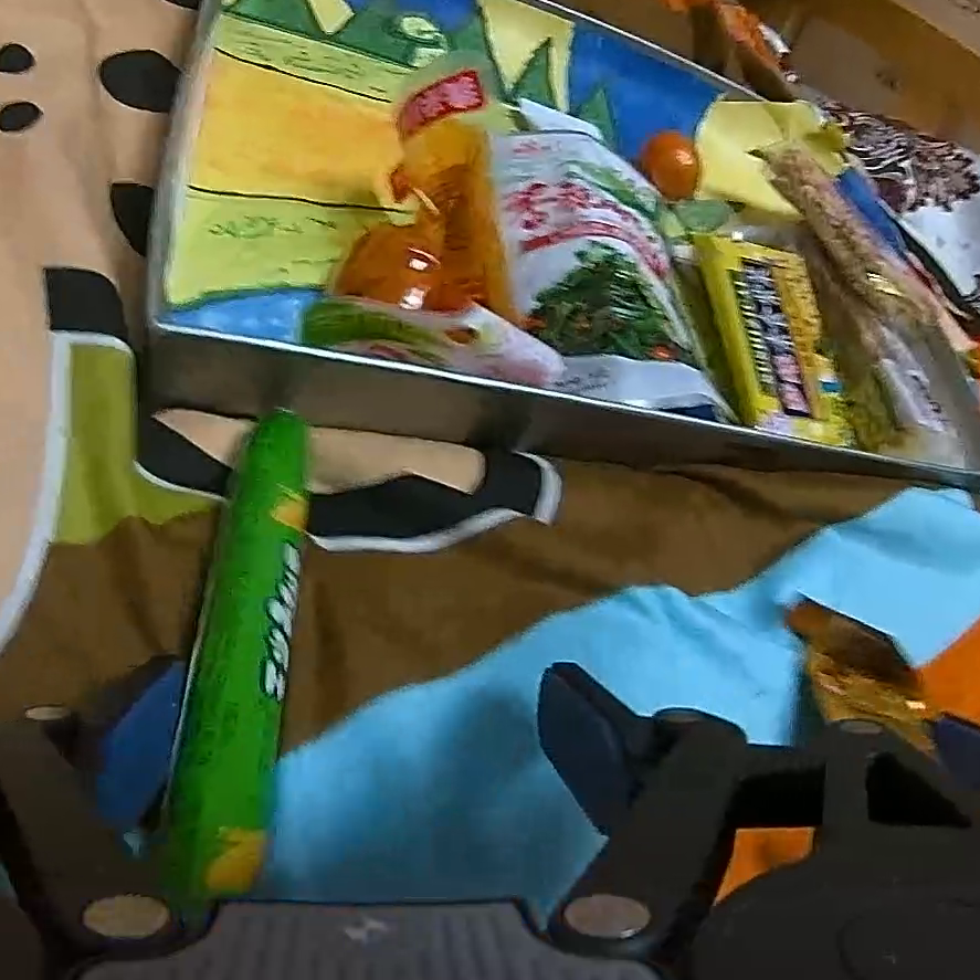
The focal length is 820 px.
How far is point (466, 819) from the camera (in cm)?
15.3
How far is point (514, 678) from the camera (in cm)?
17.9
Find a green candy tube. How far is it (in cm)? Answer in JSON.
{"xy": [242, 664], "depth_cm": 14.8}
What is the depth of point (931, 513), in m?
0.247
